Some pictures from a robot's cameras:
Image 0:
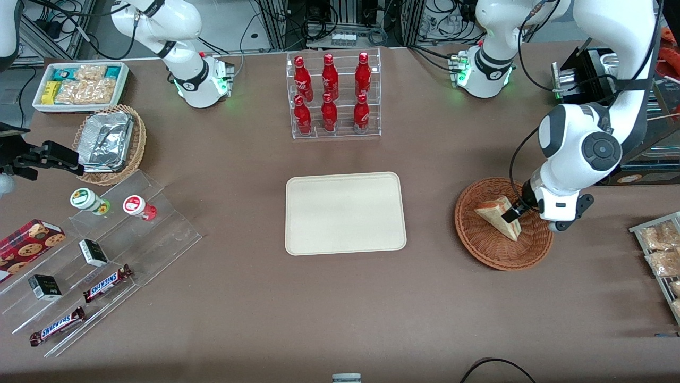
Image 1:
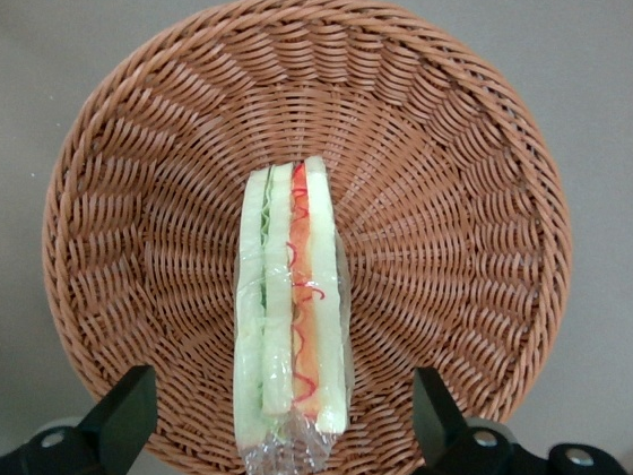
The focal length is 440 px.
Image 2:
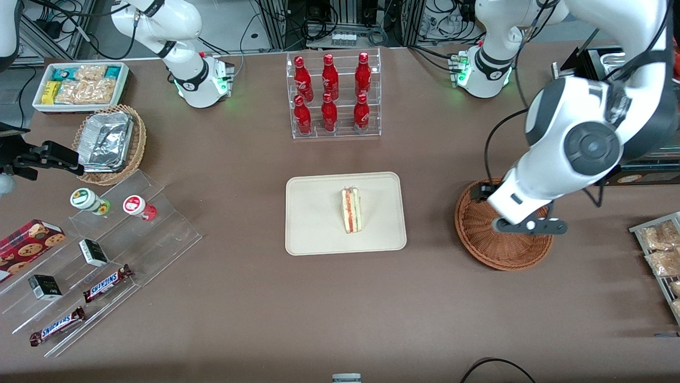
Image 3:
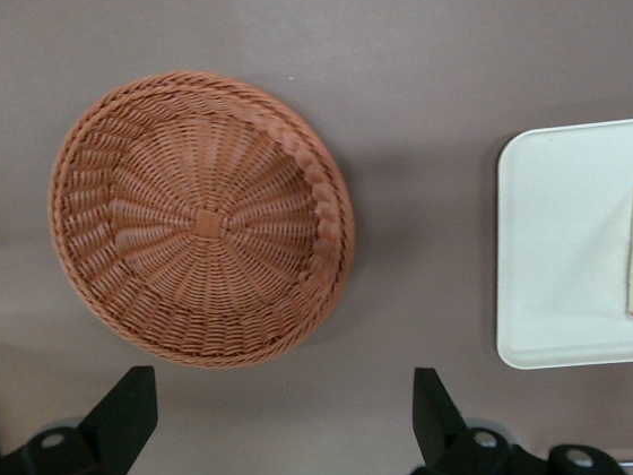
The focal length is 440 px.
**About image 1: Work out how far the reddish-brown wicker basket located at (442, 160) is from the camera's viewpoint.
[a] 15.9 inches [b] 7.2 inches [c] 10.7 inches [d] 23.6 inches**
c

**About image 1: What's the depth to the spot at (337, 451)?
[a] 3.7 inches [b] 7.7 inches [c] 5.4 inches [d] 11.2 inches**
d

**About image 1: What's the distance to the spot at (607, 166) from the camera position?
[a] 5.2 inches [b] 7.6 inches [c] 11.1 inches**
c

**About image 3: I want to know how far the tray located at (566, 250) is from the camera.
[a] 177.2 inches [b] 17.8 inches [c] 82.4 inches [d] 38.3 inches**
b

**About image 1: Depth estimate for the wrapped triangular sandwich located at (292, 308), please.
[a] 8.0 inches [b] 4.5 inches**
a

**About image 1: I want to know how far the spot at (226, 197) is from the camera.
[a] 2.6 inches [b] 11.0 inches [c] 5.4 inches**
b

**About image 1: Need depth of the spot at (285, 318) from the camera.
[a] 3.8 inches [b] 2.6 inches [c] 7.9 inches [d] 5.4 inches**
c

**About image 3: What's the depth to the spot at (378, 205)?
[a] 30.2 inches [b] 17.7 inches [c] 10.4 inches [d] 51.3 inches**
b

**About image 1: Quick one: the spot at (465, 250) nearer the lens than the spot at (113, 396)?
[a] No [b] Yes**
a

